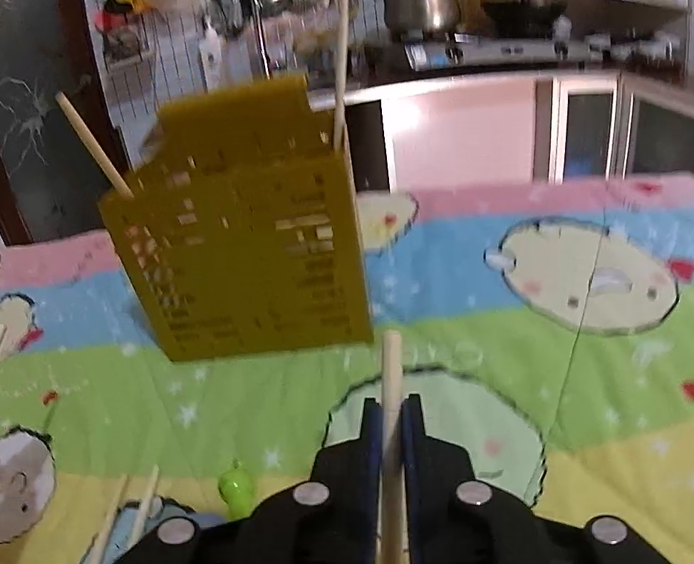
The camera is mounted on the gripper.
Q1. How far from the camera would you say the stick at x=391, y=368 is? Tell me briefly.
A1. Roughly 127 mm.

Q2. Distance from camera to the spot at pixel x=338, y=335 minus distance to the spot at pixel x=615, y=529: what is it? Tell me briefly.
A2. Around 232 mm, I think.

Q3. How far does the camera sit from the spot at pixel x=208, y=253? Tell me briefly.
A3. Close to 253 mm.

Q4. Report the depth value at the spot at pixel x=482, y=232. Tell me briefly.
A4. About 363 mm.

Q5. Measure how far the spot at pixel x=268, y=362 and the stick at x=391, y=368 are from each other. Tell me briefly.
A5. 174 mm or so.

